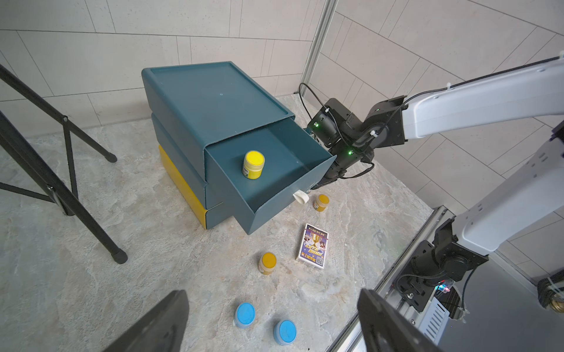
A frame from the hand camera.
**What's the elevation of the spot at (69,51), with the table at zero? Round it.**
It's 6 in up.

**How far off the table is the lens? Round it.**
The camera is at 16 in.

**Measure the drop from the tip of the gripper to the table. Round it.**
The tips are 12 in up.

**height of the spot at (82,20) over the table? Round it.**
Its height is 8 in.

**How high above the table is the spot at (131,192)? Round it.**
It's 0 in up.

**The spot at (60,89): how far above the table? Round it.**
Its height is 3 in.

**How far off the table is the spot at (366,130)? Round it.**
It's 9 in up.

